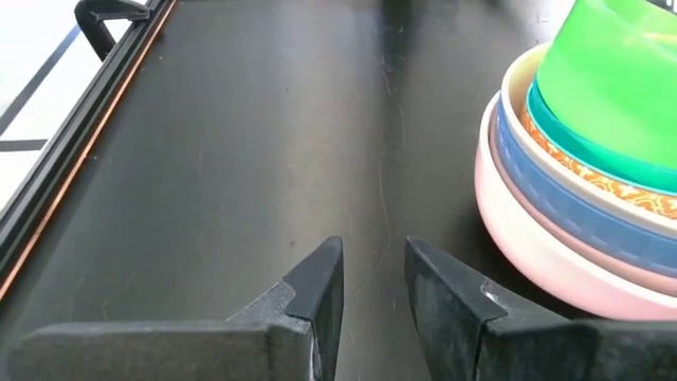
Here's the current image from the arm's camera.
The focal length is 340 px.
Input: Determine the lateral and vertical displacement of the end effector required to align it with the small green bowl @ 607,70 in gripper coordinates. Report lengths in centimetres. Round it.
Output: right: 11cm / up: 6cm
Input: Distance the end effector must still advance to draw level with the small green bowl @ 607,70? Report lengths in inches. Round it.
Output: 3in
